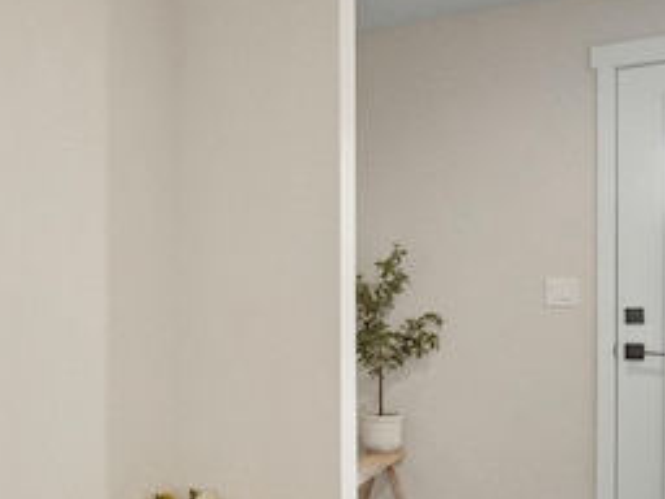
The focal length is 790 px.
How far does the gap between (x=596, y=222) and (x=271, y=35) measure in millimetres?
1826

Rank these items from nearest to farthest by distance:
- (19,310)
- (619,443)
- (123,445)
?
1. (19,310)
2. (123,445)
3. (619,443)

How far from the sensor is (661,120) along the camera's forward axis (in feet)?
11.4

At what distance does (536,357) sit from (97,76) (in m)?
2.32

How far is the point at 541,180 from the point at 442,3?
859 millimetres

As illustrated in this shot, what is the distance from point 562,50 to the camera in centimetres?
364

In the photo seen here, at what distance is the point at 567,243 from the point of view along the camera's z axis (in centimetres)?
357

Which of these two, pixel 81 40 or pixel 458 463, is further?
pixel 458 463

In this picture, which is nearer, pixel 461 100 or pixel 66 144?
pixel 66 144

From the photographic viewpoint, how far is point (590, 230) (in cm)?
353

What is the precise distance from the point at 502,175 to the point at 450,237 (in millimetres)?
334

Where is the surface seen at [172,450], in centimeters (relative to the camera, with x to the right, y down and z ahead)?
(-47, 60, 225)

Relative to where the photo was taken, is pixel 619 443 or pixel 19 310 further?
pixel 619 443

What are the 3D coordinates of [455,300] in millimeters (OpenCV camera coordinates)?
(510, 238, 3713)

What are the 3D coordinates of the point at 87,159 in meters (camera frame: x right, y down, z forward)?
(-0.62, -0.23, 1.94)

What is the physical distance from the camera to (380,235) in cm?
385

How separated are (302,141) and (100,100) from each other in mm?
548

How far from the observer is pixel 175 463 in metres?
2.24

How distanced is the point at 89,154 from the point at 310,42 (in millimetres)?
661

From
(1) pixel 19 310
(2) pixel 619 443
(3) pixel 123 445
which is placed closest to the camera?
(1) pixel 19 310

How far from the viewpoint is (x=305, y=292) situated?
215cm

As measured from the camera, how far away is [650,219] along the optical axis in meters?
3.45

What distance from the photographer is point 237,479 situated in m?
2.18
